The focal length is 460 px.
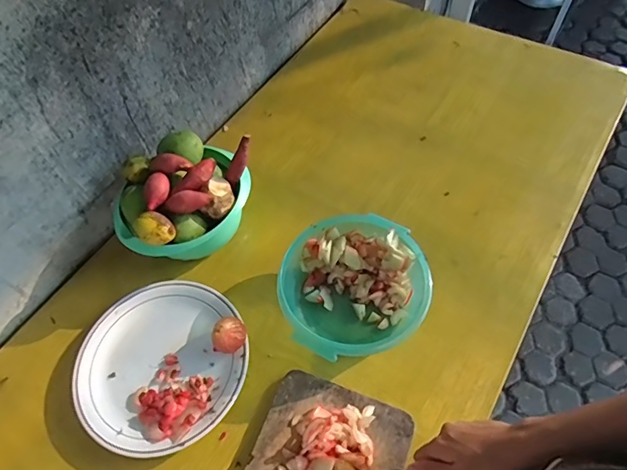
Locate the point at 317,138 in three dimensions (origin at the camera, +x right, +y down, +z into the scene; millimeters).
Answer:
(7, -168, 802)

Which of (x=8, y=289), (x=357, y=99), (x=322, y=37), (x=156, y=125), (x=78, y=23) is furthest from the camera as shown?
(x=322, y=37)

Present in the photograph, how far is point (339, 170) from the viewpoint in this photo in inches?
30.36

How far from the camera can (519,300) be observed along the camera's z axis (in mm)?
634

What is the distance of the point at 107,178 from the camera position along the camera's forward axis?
2.253ft

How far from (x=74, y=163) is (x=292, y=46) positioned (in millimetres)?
512

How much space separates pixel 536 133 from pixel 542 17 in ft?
5.236

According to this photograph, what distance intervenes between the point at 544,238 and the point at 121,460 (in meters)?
0.647

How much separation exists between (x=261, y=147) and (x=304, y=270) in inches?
10.39

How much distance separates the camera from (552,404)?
1.291 m

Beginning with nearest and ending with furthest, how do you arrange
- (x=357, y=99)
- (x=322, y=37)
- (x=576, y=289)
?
1. (x=357, y=99)
2. (x=322, y=37)
3. (x=576, y=289)

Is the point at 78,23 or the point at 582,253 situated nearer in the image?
the point at 78,23

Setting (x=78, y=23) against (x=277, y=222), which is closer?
(x=78, y=23)

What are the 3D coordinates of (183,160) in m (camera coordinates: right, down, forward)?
(-0.178, -0.102, 0.629)

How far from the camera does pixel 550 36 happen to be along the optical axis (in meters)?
2.088

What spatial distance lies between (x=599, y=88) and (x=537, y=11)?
1459 mm

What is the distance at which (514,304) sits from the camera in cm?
63.2

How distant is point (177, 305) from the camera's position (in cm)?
64.0

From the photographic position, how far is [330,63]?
897 mm

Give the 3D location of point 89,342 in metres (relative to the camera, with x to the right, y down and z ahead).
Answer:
(-0.304, 0.146, 0.624)

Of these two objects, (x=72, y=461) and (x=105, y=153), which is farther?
(x=105, y=153)

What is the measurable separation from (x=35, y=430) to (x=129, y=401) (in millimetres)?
122

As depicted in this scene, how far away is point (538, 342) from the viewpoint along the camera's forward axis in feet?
4.526
